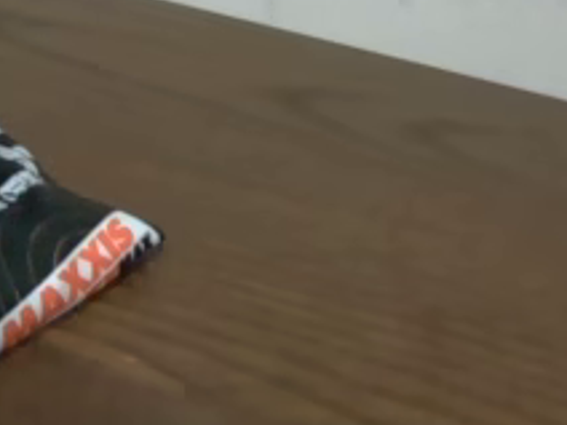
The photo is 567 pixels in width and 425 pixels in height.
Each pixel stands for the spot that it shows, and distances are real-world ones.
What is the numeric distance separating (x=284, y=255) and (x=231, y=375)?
8.1cm

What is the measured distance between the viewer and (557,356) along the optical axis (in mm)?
381

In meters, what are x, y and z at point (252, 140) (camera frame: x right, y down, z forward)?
(-0.017, -0.040, 0.479)

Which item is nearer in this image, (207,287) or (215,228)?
(207,287)

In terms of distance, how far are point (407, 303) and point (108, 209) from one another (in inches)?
5.43

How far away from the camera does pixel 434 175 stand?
19.21 inches

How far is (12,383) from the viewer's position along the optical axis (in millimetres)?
312

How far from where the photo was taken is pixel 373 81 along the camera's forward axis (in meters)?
0.57

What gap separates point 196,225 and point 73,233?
0.07 m

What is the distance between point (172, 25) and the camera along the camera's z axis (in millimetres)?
579

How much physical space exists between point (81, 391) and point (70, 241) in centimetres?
6.3

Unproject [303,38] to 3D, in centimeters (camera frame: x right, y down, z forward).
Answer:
(1.4, -12.2, 60.6)

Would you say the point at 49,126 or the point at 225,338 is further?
the point at 49,126

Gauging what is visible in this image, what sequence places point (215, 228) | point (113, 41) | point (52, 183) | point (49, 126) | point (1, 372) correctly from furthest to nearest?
point (113, 41) > point (49, 126) > point (215, 228) > point (52, 183) > point (1, 372)

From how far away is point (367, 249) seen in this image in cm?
41.8

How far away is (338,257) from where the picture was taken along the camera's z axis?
40.7cm

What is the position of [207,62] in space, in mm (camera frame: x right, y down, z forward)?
(-47, -94, 544)

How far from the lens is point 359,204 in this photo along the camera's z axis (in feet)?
1.47

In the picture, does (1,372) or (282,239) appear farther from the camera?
(282,239)

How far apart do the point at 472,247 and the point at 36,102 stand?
9.47 inches

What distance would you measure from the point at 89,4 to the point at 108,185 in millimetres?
211

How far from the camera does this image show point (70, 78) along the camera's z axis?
0.49 meters

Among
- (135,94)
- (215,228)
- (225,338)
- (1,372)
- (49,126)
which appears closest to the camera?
(1,372)
